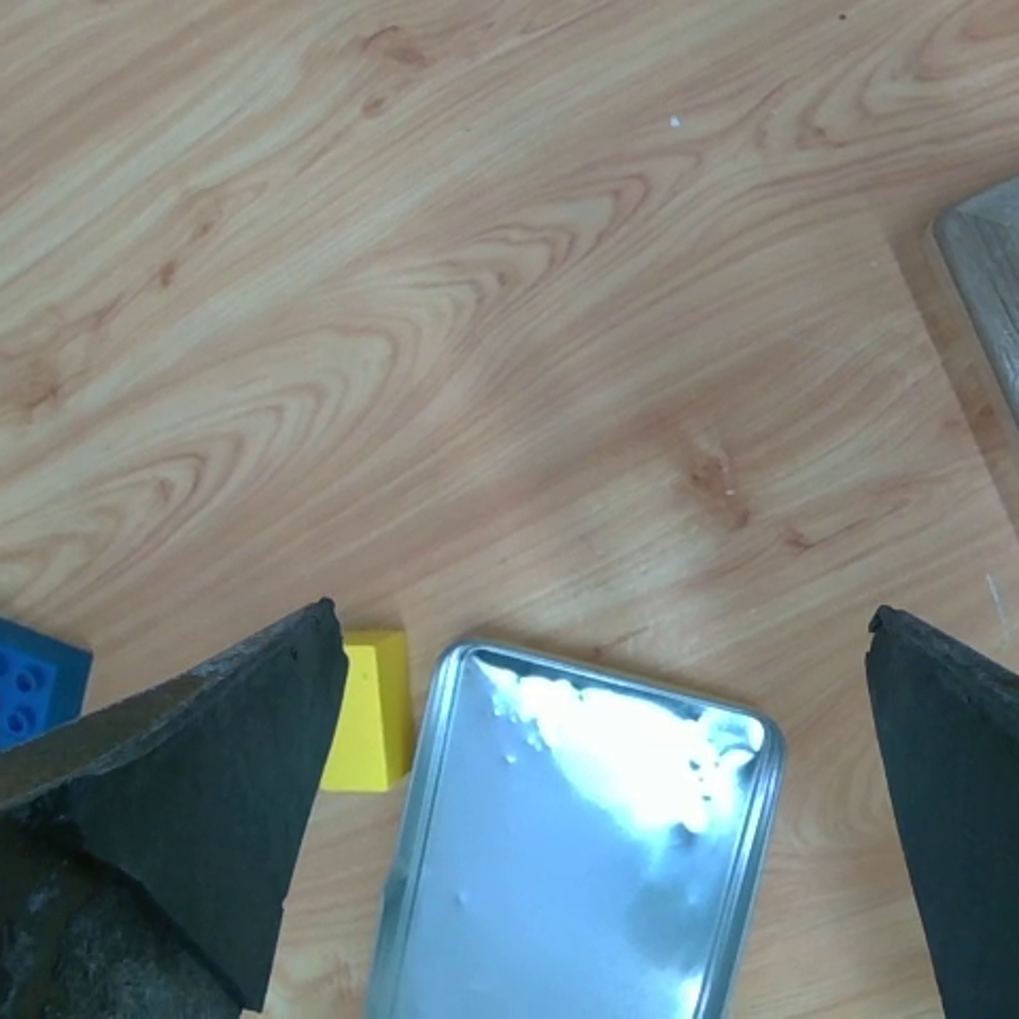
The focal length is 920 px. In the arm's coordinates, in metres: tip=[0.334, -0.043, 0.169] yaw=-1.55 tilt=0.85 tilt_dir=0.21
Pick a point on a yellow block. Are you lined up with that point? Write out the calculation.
Yellow block: pixel (374, 733)
Spot straight below the gripper: (705, 545)
Offset right in the image ≈ -0.105 m
Offset up in the image ≈ -0.064 m
Image right, in the arm's axes = (cos(yaw), sin(yaw)) = (cos(-1.55), sin(-1.55)) = (0.021, -1.000)
Image up, in the arm's axes = (-sin(yaw), cos(yaw)) = (1.000, 0.021)
Move = offset right × image right + offset up × image up = -0.105 × (0.021, -1.000) + (-0.064) × (1.000, 0.021) = (-0.066, 0.104) m
Goal = tip + move = (0.334, -0.043) + (-0.066, 0.104) = (0.268, 0.061) m
Length of the move = √((-0.066)² + 0.104²) = 0.123 m
Lined up (within 0.02 m)? 0.123 ≥ 0.02, so no
